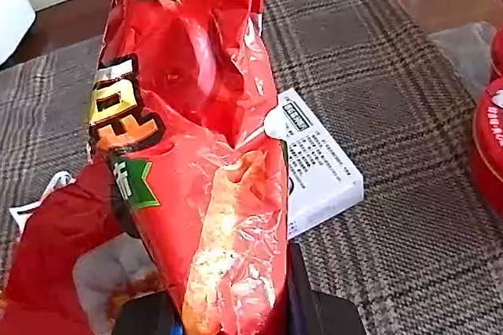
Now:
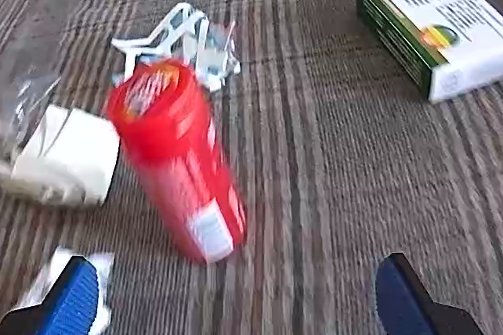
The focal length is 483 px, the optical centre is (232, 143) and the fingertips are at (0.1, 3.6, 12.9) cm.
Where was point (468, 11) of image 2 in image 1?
[310, 150]
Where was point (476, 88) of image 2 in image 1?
[318, 225]
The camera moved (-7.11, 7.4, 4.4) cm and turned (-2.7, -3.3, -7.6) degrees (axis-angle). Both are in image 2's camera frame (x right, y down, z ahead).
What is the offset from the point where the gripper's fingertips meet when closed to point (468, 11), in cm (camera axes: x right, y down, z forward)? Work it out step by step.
In image 1: (310, 150)
Lens distortion: too large to triangulate
Depth by eye ≈ 24.5 cm
Right of the camera ≈ 13.5 cm
Down from the camera ≈ -7.5 cm
Offset = (right, down, depth) − fingertips = (13.5, -7.5, 24.5) − (0.1, 3.6, 12.9) = (13.4, -11.1, 11.6) cm
Between the fingers? no
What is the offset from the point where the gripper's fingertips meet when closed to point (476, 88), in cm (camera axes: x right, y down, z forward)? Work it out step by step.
In image 1: (318, 225)
Lens distortion: too large to triangulate
Depth by eye ≈ 23.8 cm
Right of the camera ≈ 13.3 cm
Down from the camera ≈ -3.0 cm
Offset = (right, down, depth) − fingertips = (13.3, -3.0, 23.8) − (0.1, 3.6, 12.9) = (13.2, -6.6, 10.9) cm
Between the fingers? no
